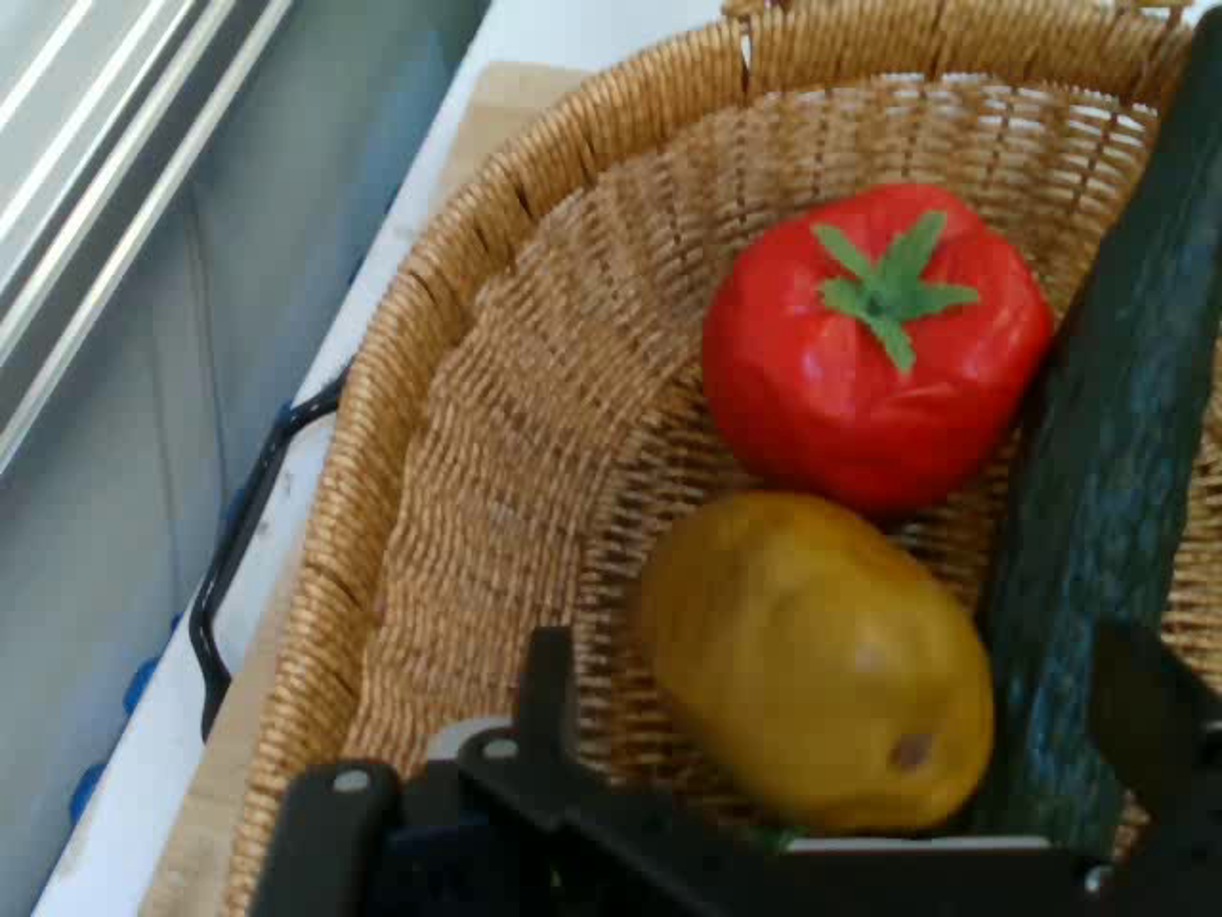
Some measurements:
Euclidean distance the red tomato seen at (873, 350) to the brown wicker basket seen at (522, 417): 97 mm
